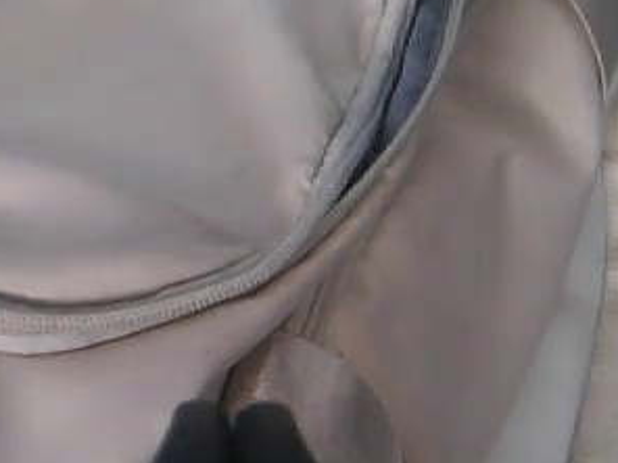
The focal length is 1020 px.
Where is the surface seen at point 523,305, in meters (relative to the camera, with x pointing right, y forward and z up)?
(0.068, 0.337, -0.024)

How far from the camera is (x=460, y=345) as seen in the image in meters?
0.309

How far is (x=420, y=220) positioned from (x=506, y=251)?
0.048 metres

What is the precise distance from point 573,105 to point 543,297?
0.065 meters

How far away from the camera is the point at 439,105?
312mm

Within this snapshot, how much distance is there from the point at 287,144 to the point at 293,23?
47 mm

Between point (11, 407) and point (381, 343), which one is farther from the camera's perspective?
point (381, 343)

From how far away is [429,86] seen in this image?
268 mm

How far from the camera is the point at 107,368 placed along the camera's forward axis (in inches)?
7.92

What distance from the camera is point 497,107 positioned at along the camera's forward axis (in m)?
0.333

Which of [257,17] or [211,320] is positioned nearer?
[211,320]

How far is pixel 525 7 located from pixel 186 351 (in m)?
0.200

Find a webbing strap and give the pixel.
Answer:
(328, 399)

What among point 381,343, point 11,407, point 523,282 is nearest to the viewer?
point 11,407

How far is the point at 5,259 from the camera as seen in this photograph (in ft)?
0.700

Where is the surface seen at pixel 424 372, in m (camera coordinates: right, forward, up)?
(0.032, 0.292, -0.039)

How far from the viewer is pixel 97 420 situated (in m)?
0.195

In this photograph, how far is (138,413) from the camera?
0.197 m
